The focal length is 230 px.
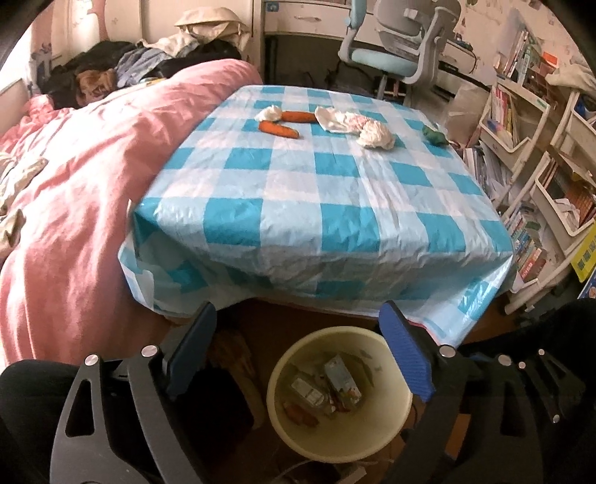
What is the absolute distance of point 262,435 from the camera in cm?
36.1

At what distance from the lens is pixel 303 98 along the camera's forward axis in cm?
45.2

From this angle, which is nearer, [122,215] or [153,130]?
[122,215]

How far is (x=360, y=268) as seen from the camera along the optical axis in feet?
0.75

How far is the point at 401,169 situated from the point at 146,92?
561 mm

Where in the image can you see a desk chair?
(402,48)

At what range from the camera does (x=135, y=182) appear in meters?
0.22

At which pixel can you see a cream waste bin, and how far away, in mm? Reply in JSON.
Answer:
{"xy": [388, 427], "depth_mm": 246}

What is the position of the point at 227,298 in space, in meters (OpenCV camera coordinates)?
(-0.097, 0.080, 0.308)

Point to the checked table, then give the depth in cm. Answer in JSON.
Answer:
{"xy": [334, 222], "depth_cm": 21.4}

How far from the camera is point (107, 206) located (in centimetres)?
18.8

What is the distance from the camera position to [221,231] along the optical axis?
0.21 meters

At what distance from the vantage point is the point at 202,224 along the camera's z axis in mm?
208

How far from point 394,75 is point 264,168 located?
854 mm

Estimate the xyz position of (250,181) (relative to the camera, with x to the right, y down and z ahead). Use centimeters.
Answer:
(-5.1, -6.7, 24.4)

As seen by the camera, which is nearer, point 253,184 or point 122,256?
point 122,256

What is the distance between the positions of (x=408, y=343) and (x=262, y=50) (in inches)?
51.06

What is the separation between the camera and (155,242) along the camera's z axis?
0.743 feet

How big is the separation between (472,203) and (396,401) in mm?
334

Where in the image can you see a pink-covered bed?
[74,222]

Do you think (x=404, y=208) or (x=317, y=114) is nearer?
(x=404, y=208)
